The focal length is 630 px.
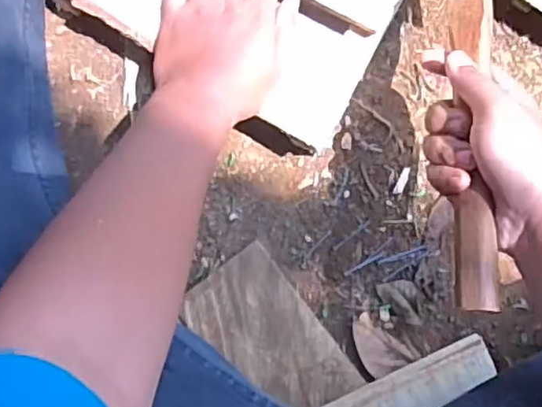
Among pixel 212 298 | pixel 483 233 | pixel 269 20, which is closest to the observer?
pixel 483 233

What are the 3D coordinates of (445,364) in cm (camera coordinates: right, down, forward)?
(13.7, 12.4, 50.5)

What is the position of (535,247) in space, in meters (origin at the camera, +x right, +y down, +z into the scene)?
(0.155, 0.025, 0.368)

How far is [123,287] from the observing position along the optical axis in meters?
0.284

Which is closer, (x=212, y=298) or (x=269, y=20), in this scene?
(x=269, y=20)

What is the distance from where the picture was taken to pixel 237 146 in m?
0.543

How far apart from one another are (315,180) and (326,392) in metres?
0.172

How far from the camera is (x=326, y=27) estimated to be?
505 mm

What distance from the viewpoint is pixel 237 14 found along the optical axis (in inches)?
18.22

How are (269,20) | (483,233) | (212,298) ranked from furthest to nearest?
(212,298) → (269,20) → (483,233)

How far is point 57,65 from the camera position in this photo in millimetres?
544

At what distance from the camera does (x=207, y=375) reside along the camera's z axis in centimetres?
38.0

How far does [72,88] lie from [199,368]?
28.2cm

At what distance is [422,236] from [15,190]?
327mm

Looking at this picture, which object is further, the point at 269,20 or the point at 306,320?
the point at 306,320

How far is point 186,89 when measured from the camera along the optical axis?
0.416m

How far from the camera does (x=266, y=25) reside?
18.16 inches

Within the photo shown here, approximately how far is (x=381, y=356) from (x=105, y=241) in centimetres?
31.4

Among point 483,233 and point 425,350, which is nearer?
point 483,233

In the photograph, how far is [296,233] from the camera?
1.797ft

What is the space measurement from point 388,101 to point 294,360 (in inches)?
9.15

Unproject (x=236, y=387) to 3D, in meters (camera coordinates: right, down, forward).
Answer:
(-0.020, 0.108, 0.389)

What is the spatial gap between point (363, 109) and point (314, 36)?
0.081 meters
